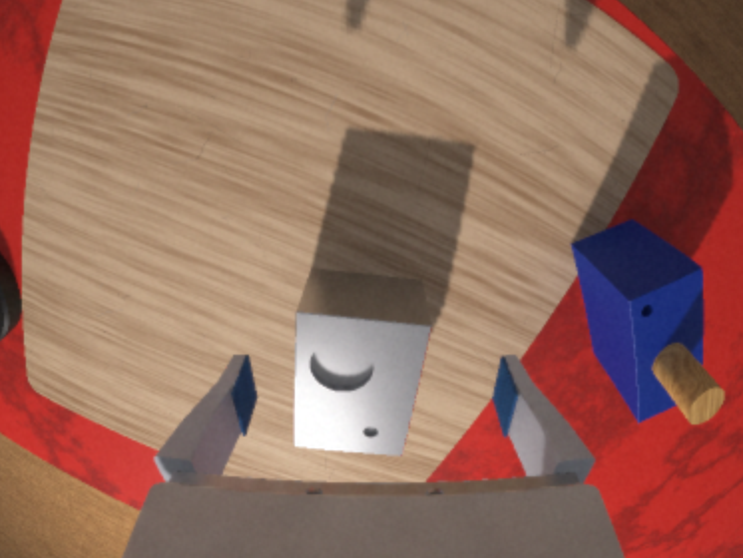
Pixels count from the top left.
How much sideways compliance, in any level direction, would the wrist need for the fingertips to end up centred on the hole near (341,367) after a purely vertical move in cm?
3.1
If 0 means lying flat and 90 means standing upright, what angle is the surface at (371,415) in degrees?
1
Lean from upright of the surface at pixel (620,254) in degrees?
0
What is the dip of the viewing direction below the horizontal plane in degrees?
65
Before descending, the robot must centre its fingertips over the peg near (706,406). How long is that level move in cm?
15.9
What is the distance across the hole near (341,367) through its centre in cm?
3.3
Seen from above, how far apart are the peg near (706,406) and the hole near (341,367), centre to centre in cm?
17.7
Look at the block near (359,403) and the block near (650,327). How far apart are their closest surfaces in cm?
9.5
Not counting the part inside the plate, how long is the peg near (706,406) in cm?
3.9
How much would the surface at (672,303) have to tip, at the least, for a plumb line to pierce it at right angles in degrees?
0
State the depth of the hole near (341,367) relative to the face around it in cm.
0.5
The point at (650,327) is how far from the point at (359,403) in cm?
15.9
